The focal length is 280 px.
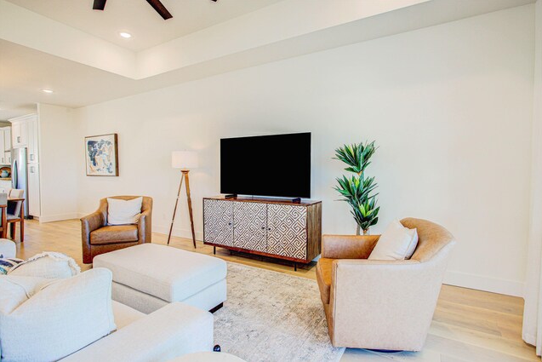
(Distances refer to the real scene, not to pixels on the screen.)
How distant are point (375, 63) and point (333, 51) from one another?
55 cm

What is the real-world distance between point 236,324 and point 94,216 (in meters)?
2.53

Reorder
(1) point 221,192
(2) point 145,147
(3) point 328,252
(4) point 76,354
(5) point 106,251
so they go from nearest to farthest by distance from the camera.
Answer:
(4) point 76,354, (3) point 328,252, (5) point 106,251, (1) point 221,192, (2) point 145,147

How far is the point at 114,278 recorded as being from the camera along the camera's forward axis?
231cm

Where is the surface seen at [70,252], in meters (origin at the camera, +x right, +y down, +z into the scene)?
(-2.95, 1.05, 4.07)

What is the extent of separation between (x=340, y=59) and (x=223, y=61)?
1589 mm

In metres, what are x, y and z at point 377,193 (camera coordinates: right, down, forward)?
(1.23, 0.15, 3.22)

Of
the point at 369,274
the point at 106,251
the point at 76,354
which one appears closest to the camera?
the point at 76,354

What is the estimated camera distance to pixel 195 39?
389cm

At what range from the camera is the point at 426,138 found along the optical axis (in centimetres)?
299

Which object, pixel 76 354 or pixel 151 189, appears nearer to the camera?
pixel 76 354

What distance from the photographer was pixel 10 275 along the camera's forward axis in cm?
106

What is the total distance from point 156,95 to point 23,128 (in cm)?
429

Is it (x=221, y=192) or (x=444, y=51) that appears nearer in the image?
(x=444, y=51)

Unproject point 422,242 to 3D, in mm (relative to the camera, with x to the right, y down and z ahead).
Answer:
(1044, 423, 1913)

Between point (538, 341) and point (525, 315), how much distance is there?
183 mm

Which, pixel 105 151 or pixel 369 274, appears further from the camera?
pixel 105 151

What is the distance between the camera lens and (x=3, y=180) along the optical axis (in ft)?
25.9

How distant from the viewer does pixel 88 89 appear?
5.18 m

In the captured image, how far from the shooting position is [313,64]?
3575 millimetres

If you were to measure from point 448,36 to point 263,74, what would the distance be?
7.33ft

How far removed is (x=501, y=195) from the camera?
2.71 m

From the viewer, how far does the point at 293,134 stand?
3.46 m
